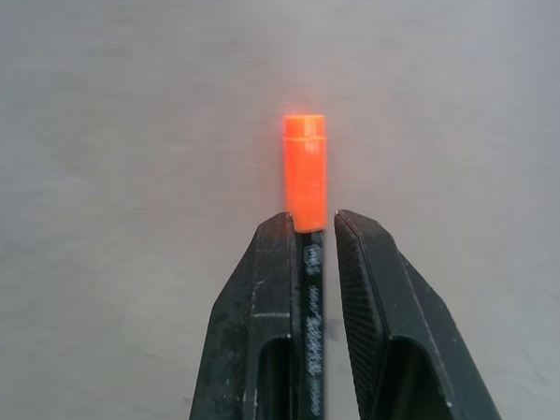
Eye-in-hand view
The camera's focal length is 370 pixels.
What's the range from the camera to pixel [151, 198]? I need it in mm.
approximately 99 mm

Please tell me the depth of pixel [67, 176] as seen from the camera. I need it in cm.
approximately 9.3 cm

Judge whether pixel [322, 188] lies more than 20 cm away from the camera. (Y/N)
N

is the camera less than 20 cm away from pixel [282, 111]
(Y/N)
Y

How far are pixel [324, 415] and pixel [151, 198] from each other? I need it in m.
approximately 0.078 m

